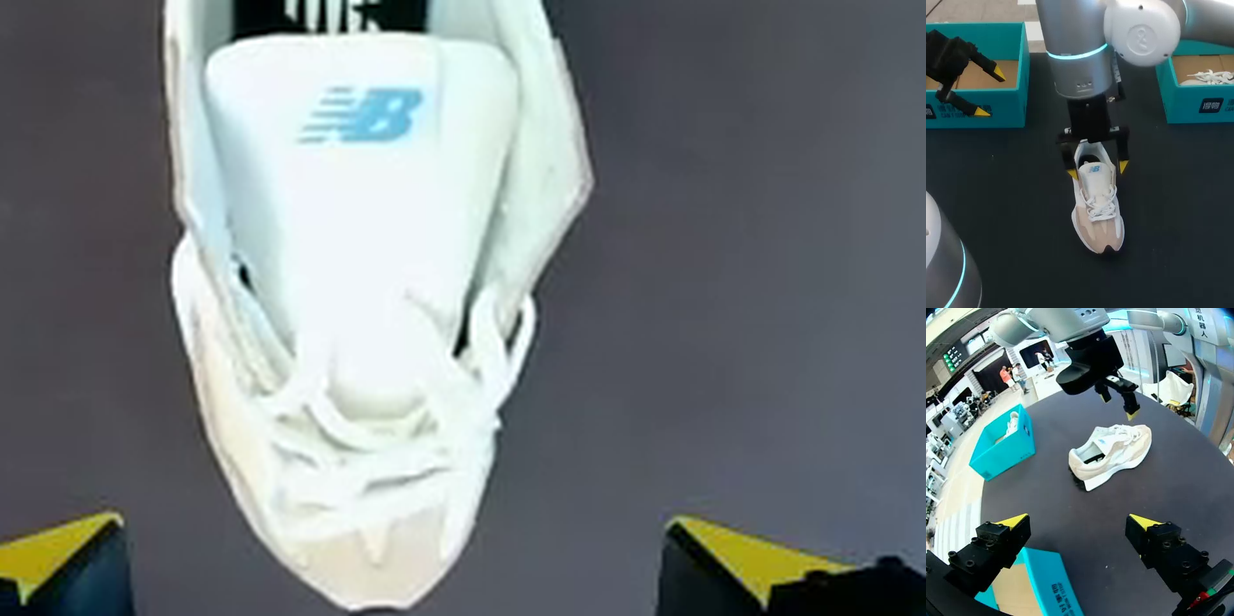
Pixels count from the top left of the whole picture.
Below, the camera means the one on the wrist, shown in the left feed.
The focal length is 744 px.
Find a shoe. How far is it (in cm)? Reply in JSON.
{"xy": [357, 245], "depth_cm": 17.6}
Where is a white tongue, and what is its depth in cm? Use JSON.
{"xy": [357, 153], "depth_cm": 16.5}
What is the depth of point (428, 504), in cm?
21.7
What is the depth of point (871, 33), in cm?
27.3
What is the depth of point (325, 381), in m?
0.19
